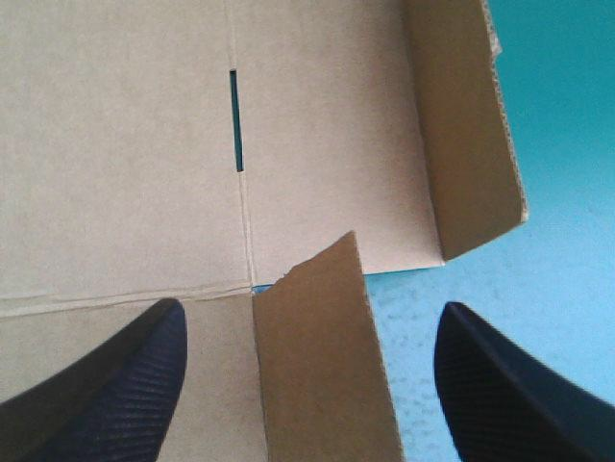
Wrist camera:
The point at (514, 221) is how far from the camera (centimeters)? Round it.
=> 20 centimeters
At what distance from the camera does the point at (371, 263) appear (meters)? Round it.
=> 0.25 meters
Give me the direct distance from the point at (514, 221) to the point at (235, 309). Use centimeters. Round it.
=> 13 centimeters
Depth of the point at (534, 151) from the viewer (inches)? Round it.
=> 11 inches
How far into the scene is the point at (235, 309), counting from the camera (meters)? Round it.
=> 0.23 meters
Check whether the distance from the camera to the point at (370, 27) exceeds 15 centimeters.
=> Yes
